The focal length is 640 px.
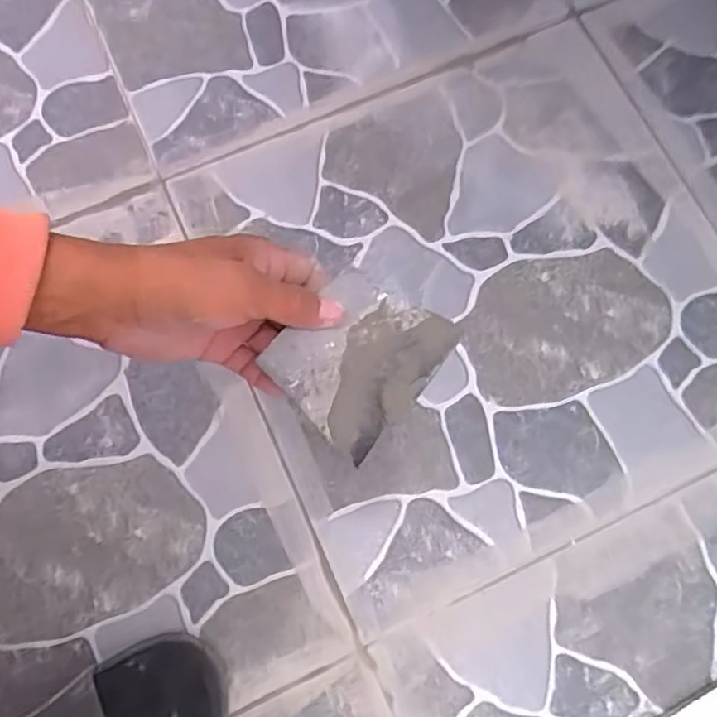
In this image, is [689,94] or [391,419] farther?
[689,94]

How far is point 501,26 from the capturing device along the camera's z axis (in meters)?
0.564

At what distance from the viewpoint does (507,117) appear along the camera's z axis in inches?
21.17

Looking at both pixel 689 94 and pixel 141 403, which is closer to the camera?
pixel 141 403

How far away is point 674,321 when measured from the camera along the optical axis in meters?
0.496

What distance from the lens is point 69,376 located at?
0.478m

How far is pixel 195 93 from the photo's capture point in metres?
0.540

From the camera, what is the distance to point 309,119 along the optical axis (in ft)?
1.773

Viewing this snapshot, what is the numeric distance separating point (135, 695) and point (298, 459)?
0.589 ft

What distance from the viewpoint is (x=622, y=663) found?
0.434 meters

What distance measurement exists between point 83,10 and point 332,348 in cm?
42.7

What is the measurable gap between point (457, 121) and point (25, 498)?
0.450 meters

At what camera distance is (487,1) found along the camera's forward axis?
0.574 metres

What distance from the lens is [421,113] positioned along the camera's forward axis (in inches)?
21.31

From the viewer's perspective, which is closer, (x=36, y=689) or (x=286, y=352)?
(x=286, y=352)

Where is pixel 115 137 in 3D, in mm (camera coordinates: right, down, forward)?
(-203, -184, 531)

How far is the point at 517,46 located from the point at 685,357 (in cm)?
30.4

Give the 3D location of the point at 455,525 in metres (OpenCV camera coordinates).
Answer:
(0.070, 0.120, 0.459)

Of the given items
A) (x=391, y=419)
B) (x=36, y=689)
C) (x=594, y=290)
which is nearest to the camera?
(x=391, y=419)

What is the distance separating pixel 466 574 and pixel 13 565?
12.58 inches

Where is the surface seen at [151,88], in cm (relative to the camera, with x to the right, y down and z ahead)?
(-17.6, -23.0, 54.1)

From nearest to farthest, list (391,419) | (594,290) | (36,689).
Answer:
(391,419), (36,689), (594,290)

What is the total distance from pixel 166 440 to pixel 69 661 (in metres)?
0.161
